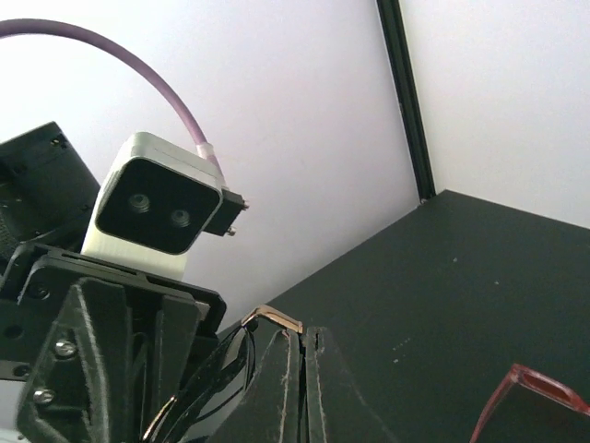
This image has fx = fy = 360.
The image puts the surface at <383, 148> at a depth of 0.773 metres.
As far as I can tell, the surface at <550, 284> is 0.513 metres from the camera.
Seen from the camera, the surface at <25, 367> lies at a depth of 0.156 metres.
